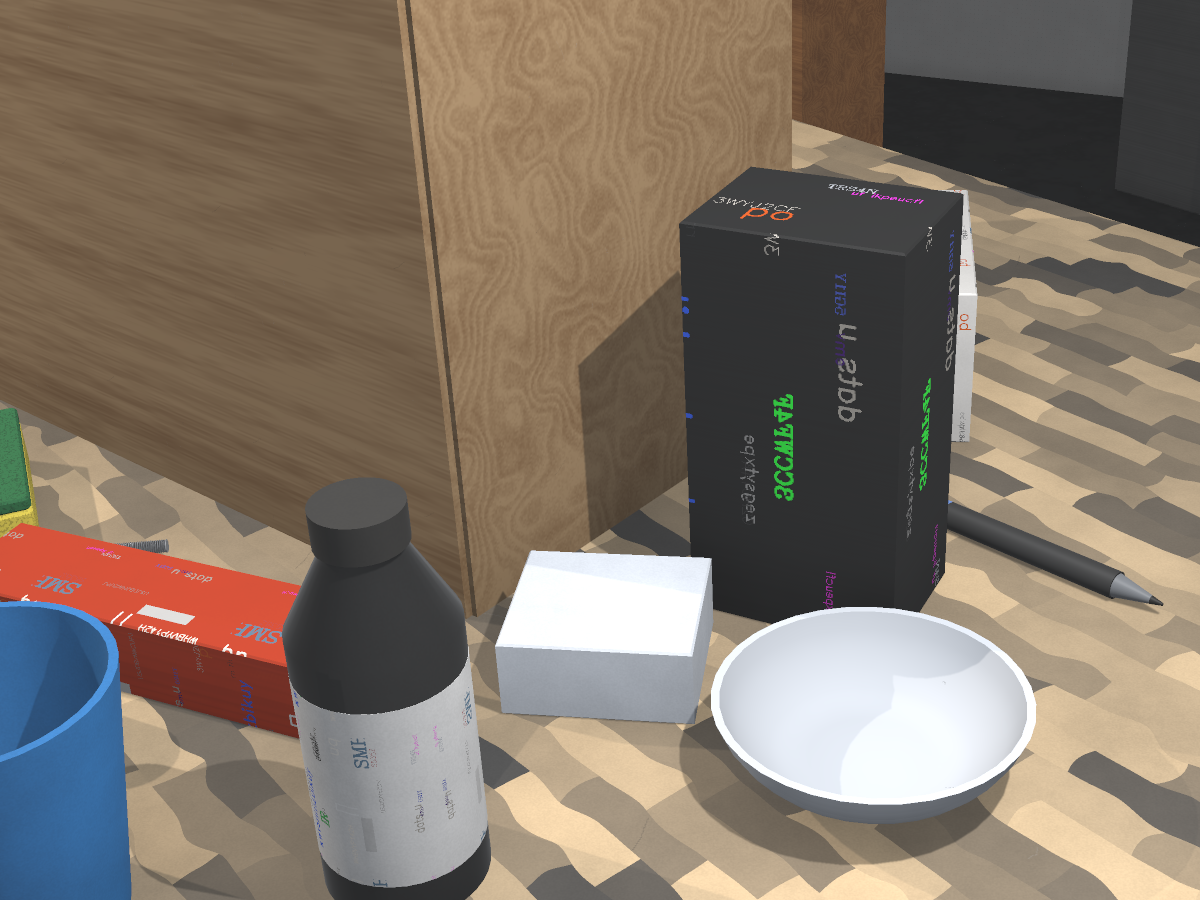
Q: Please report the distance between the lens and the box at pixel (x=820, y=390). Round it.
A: 62cm
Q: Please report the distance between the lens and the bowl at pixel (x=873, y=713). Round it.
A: 62cm
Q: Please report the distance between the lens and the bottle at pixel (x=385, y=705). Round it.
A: 51cm
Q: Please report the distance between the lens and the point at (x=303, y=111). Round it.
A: 63cm
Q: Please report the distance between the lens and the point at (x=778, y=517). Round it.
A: 65cm
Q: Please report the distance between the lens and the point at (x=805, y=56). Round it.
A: 229cm
